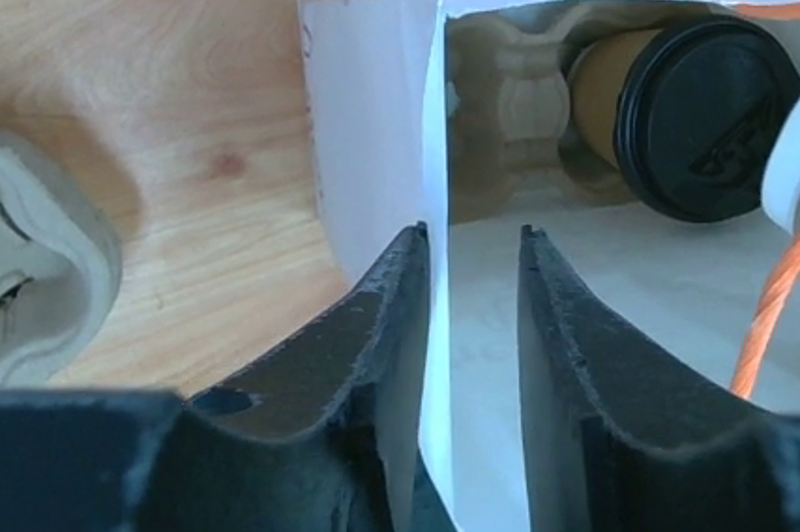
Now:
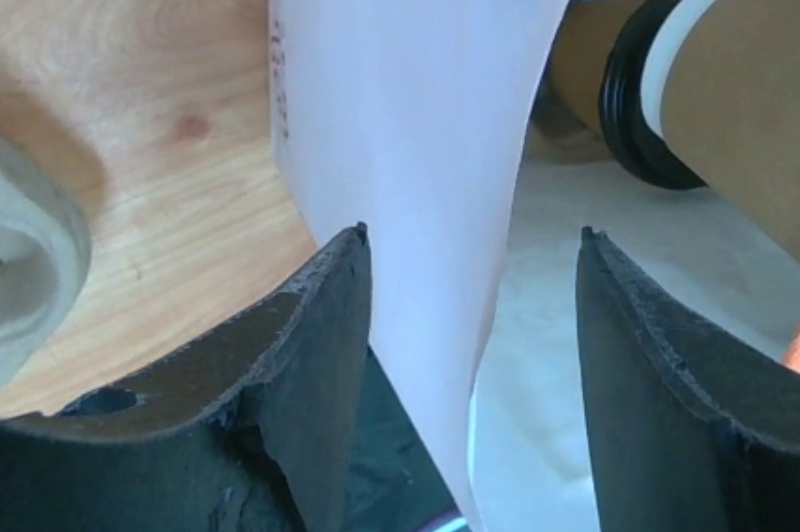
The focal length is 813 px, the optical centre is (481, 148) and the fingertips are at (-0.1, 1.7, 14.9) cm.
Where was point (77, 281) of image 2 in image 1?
[107, 306]
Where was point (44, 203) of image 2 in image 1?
[84, 225]
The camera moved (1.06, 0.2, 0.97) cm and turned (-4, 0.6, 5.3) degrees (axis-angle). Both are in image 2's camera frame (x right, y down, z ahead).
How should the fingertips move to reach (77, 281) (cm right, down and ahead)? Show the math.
Match in image 1: (107, 306)
Lens distortion: small
Without the rotation = (107, 306) rotated by (4, -0.6, -5.3) degrees = (115, 282)
Disparity in x = 115 - 77 = 38 px
Pixels from centre = 115 - 481 = -366 px
Depth = (focal length × move right - pixels from centre × move ahead) / disparity = (813 × 1.06 - (-366) × 0.97) / 38 = (861.78 - (-355.02)) / 38 = 1216.8 / 38 = 32.0 cm
Right of the camera ≈ -16.0 cm
Down from the camera ≈ 5.3 cm
Offset = (right, down, depth) - fingertips = (-16.0, 5.3, 32.0) - (-0.1, 1.7, 14.9) = (-15.9, 3.6, 17.1) cm
If I closed now, would that point be between the fingertips? no
